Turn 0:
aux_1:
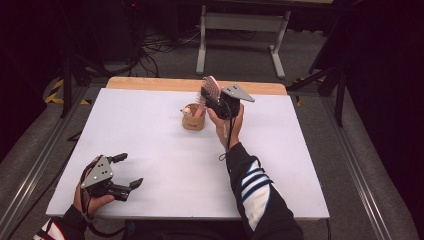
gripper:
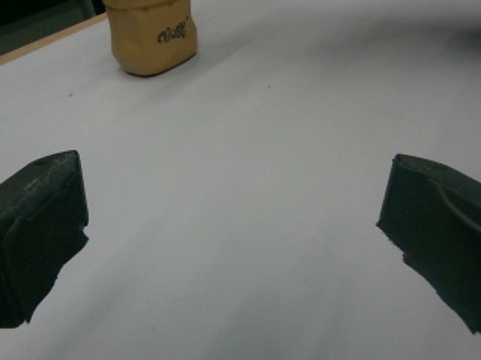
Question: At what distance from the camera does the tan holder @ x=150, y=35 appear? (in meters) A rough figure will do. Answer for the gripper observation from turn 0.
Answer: 0.28 m

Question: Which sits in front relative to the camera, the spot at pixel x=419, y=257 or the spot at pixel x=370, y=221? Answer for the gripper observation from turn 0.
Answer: The spot at pixel x=419, y=257

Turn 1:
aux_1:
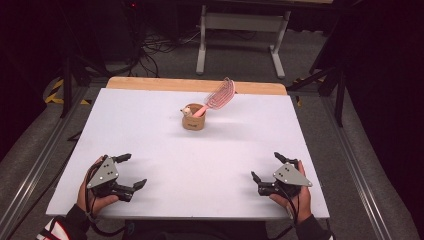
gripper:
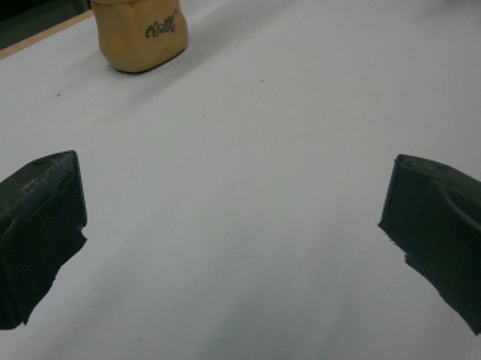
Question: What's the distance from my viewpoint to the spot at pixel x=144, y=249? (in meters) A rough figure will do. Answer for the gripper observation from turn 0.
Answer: 0.16 m

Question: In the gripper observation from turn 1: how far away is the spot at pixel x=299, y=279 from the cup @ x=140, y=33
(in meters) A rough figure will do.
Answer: 0.23 m

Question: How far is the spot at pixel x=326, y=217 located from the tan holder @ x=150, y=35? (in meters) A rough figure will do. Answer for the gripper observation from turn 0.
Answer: 0.21 m

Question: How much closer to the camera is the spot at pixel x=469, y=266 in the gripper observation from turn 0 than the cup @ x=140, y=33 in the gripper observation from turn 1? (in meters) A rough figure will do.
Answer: 0.20 m

